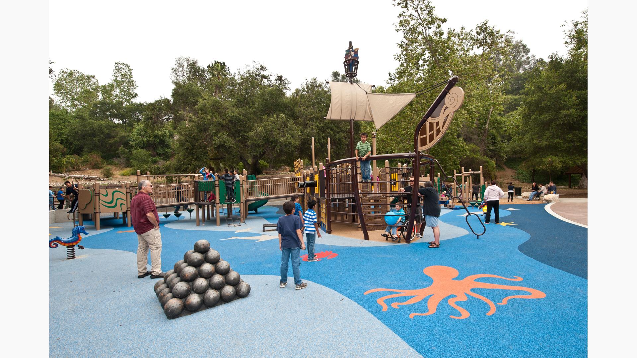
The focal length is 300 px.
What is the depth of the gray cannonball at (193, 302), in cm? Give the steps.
Opposite edges: (193, 293), (193, 311)
True size ≈ 25.9 cm
Apparent size = 311 − 293 = 18 px
Distance from the camera = focal length × true size ÷ apparent size = 300 × 25.9 ÷ 18 = 431.7 cm
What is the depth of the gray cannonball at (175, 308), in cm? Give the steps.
Opposite edges: (173, 297), (173, 318)
True size ≈ 27.7 cm
Apparent size = 318 − 297 = 21 px
Distance from the camera = focal length × true size ÷ apparent size = 300 × 27.7 ÷ 21 = 395.7 cm
